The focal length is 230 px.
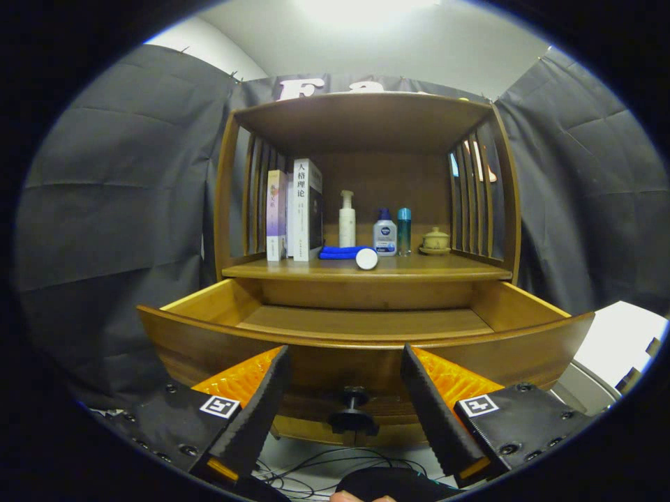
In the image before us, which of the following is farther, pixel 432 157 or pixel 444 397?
pixel 432 157

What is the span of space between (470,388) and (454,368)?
0.89 inches

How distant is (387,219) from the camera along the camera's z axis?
55.0cm

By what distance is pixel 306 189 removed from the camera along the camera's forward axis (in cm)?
47.8

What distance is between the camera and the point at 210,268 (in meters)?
0.862

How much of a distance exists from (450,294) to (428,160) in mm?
482

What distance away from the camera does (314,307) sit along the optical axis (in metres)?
0.468

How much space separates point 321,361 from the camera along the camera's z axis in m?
0.140

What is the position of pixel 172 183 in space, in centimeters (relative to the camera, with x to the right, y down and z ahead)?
(-68.1, -32.7, 73.2)

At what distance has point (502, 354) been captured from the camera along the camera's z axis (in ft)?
0.407

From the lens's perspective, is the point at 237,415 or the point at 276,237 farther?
the point at 276,237

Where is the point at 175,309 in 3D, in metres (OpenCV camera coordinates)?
(-0.200, 0.080, 0.225)

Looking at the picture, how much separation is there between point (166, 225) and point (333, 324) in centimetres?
79.1

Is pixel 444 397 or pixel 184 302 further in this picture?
pixel 184 302

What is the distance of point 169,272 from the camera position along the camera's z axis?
71.3 centimetres

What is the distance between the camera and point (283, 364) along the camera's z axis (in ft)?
0.401

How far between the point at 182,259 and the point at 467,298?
3.123 ft

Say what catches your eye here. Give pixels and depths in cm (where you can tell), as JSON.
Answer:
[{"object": "white ceiling", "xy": [372, 10]}, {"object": "pulled-out brown wooden drawer", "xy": [365, 341]}, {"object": "white cylinder", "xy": [366, 259], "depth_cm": 38.1}, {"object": "wooden countertop", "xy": [456, 268]}]
